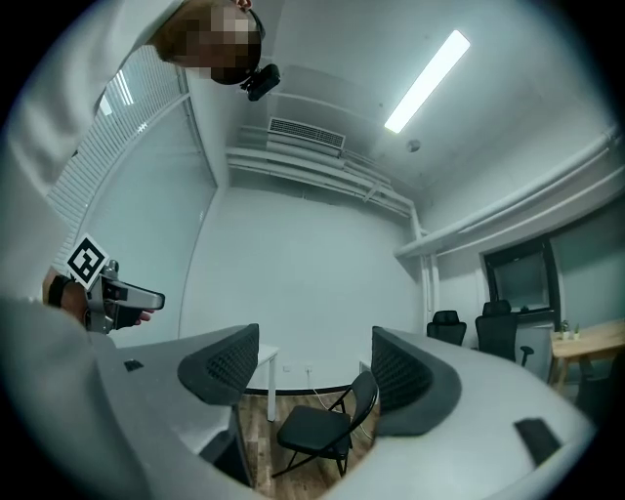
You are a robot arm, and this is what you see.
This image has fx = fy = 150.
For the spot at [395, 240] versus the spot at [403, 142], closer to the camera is the spot at [403, 142].
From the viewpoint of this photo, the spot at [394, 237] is 2.48 m away.
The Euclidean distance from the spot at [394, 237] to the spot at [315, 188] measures 1.63 m.
